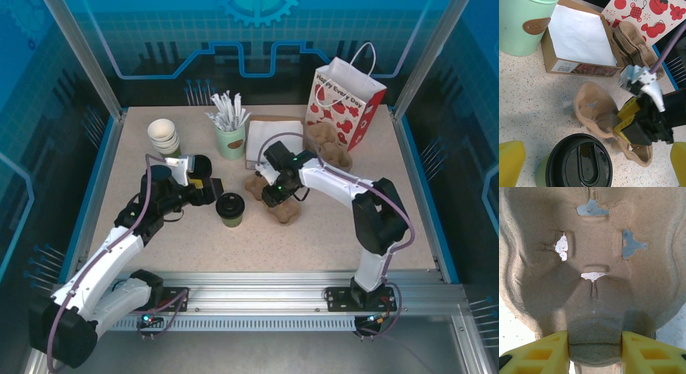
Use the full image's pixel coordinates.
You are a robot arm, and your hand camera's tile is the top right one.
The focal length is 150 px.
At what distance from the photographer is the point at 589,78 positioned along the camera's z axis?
0.42 metres

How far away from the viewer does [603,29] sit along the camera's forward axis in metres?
0.48

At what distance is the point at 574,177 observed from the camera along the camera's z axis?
16.4 cm

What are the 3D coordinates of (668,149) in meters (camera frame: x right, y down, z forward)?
(0.242, 0.179, 0.473)

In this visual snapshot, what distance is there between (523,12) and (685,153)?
278mm

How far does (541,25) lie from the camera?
0.28 metres

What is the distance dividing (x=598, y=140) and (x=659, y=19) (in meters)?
0.46

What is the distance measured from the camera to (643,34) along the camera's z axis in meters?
0.53

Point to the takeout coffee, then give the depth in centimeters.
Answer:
[579,163], 17.3 centimeters

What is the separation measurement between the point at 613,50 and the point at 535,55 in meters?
0.23

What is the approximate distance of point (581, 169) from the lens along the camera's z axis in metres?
0.17

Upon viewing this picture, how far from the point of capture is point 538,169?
23.5 cm

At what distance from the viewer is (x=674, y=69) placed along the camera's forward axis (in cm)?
75.8

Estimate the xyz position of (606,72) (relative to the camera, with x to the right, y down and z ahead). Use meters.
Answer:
(0.040, -0.060, 0.424)

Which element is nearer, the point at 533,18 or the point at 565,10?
the point at 533,18

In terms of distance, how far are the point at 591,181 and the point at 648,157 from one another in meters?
0.18

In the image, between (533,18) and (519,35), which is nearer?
(533,18)
